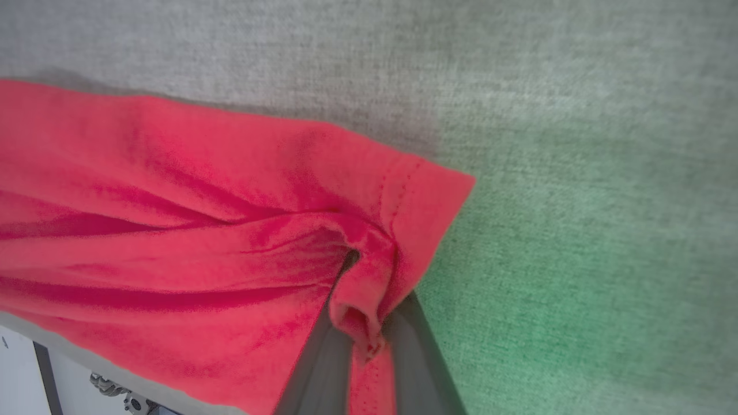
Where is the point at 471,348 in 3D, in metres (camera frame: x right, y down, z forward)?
(0.033, 0.044, 0.090)

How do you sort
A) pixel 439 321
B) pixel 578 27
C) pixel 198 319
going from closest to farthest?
1. pixel 578 27
2. pixel 439 321
3. pixel 198 319

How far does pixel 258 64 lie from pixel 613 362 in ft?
0.431

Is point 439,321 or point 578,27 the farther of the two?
point 439,321

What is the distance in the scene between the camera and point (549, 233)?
7.5 centimetres

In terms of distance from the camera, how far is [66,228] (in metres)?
0.121

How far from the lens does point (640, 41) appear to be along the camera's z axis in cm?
6.1

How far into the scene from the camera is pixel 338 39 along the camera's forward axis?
0.075 metres

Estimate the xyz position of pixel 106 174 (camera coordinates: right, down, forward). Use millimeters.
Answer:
(-96, -13, 103)

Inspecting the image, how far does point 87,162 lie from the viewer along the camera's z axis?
3.95 inches

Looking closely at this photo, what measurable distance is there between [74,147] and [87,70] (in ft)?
0.090

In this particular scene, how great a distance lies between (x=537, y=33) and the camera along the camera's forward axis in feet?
0.213

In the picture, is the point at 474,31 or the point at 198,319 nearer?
the point at 474,31

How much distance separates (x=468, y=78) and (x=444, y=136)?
0.59 inches

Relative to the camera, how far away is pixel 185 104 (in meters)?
0.088

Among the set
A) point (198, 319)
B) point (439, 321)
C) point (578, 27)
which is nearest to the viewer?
point (578, 27)

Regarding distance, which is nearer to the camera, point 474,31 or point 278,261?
point 474,31

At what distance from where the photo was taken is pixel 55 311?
0.442 ft

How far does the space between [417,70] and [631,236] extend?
6.8 cm

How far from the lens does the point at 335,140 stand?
0.077 meters

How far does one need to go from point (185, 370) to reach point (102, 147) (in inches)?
4.03

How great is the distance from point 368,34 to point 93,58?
0.097m

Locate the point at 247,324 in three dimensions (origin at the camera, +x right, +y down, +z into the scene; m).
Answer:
(-0.047, 0.045, 0.110)
